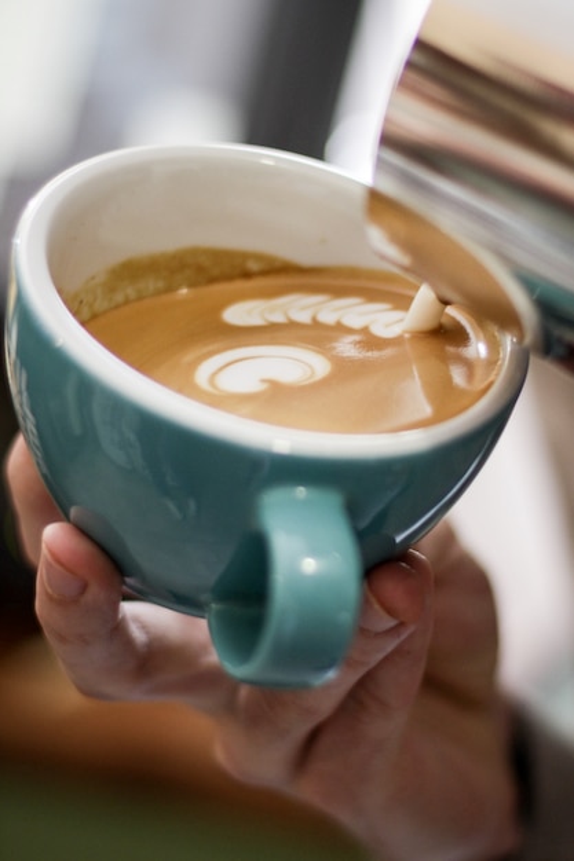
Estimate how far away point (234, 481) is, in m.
0.396
